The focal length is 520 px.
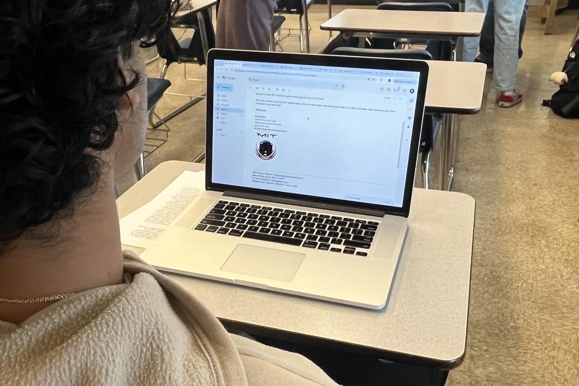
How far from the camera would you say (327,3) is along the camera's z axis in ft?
18.9

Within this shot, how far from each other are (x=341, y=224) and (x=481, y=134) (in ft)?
7.51

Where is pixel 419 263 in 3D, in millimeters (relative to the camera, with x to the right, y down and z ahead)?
(218, 118, 862)

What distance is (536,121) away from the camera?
307cm

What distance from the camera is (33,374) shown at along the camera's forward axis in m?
0.38

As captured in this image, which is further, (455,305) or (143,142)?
(455,305)

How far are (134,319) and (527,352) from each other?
1481 mm

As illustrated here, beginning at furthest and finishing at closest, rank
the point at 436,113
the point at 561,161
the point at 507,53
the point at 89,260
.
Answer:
the point at 507,53, the point at 561,161, the point at 436,113, the point at 89,260

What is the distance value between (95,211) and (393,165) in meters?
0.59

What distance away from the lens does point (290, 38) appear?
16.7 feet

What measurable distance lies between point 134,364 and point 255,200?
61cm

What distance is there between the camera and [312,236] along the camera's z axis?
907 millimetres

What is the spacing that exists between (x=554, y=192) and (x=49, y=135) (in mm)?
2422

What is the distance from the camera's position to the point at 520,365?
5.02 ft

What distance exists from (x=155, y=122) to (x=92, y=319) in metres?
3.01

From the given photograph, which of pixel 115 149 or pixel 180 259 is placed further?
pixel 180 259

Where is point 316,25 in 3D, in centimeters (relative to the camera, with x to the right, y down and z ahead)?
(29, -182, 562)

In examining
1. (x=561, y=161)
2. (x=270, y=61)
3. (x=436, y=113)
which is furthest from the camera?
(x=561, y=161)

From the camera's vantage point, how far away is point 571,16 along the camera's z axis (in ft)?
17.6

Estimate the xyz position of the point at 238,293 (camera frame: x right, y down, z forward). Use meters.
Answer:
(-0.08, 0.16, 0.82)

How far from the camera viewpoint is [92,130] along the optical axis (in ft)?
1.32

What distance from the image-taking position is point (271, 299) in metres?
0.80

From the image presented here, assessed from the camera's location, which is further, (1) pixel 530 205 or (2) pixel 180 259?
(1) pixel 530 205
